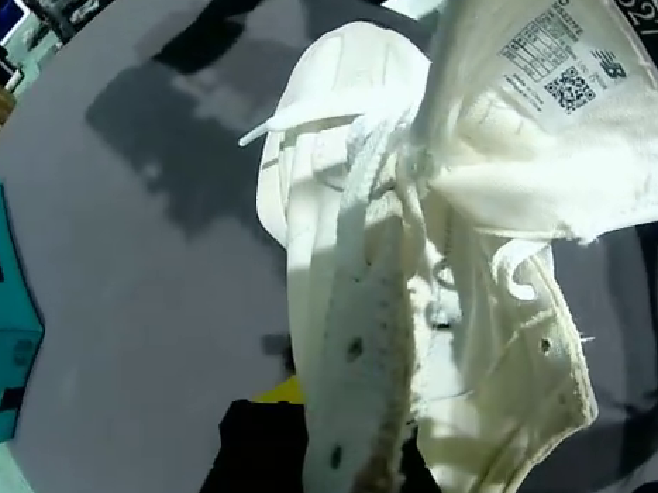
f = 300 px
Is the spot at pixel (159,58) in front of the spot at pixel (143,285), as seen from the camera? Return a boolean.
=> false
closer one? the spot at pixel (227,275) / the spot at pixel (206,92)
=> the spot at pixel (227,275)
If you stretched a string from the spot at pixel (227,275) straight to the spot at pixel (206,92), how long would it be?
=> 21.1 cm
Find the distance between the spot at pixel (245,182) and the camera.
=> 25.5 cm
